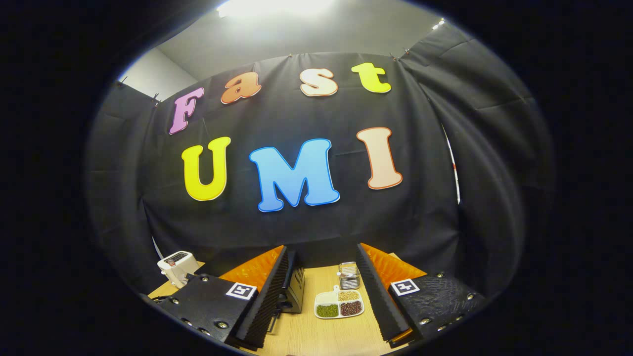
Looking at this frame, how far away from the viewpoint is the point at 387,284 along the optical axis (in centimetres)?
7.2

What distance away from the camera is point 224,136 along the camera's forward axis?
62.6cm

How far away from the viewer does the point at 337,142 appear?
65.4cm

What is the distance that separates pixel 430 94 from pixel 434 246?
960mm

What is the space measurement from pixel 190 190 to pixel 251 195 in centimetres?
35.3

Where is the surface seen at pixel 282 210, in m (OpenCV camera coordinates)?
(-0.148, 0.139, 0.643)

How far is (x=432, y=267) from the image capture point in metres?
0.580

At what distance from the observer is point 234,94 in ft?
2.076

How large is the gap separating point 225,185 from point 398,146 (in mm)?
820

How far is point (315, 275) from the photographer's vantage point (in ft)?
1.893

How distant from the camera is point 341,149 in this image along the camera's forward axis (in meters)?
0.654

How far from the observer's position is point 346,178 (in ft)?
2.143

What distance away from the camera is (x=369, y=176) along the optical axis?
25.81 inches

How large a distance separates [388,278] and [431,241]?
815mm

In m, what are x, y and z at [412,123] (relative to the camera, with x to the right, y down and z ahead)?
(0.482, -0.336, 0.660)

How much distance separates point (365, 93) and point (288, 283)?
0.942 metres

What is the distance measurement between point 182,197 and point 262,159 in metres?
0.508

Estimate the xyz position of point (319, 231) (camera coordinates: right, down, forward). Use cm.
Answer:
(0.7, 24.2, 64.6)
